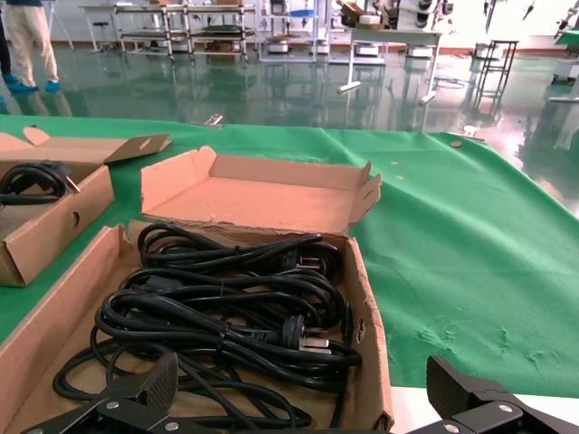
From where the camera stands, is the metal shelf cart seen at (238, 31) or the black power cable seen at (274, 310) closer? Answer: the black power cable
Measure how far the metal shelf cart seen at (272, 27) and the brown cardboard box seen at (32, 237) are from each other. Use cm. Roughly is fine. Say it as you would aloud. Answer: four hundred twelve centimetres
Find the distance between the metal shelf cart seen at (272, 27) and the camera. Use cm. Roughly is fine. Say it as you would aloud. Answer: three hundred eighty-seven centimetres
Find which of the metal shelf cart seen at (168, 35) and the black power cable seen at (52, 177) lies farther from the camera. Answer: the metal shelf cart
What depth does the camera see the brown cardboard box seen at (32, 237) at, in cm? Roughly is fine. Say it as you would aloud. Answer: thirty-four centimetres
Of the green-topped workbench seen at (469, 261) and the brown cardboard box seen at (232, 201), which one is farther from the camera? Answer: the brown cardboard box
